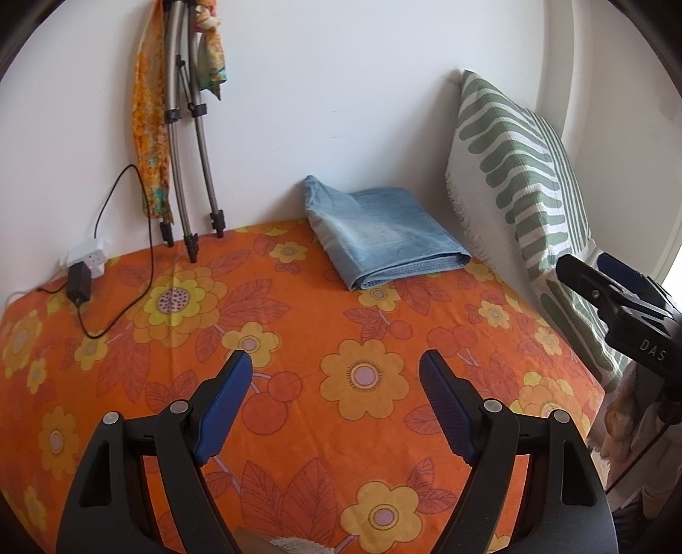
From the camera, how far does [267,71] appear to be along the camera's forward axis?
32.6 cm

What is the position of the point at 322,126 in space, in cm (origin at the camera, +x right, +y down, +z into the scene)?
(-2.7, -29.7, 43.6)

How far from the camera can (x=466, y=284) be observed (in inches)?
17.04

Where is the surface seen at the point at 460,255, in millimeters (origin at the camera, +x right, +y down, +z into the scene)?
(226, -52, 443)

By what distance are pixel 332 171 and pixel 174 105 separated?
33.6 cm

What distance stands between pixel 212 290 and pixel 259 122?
29.5 centimetres

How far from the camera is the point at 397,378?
0.272 meters

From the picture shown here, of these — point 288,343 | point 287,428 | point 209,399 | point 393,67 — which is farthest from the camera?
point 393,67

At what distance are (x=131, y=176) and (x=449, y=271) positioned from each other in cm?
59.9

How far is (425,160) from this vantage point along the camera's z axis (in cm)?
58.1

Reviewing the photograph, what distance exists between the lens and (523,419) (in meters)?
0.061

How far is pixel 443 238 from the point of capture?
0.462m

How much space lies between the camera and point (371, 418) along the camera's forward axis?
23.4cm

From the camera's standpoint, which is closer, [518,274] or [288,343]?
[288,343]

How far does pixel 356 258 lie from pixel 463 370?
0.690 feet

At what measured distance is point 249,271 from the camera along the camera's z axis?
390 millimetres

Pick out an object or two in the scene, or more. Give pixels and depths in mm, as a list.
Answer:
- orange flowered cloth (299,341): 297 mm
- floral scarf (151,124): 269 mm
- green-and-white striped cushion (524,179): 409 mm

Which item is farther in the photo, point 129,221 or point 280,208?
point 280,208
